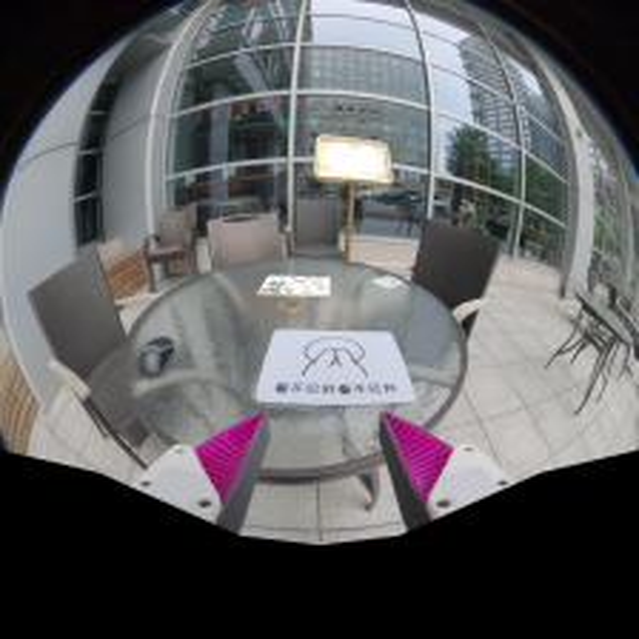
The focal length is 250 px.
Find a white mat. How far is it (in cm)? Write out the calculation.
Location: (338, 355)
Endpoints: (264, 366), (407, 370)
Size in pixels = √((407 − 264)² + (370 − 366)²) = 143 px
True size ≈ 26.7 cm
Depth = focal length × true size ÷ size in pixels = 250 × 26.7 ÷ 143 = 46.7 cm
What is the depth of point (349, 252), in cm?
145.7
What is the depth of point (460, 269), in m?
1.196
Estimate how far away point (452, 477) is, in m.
0.072
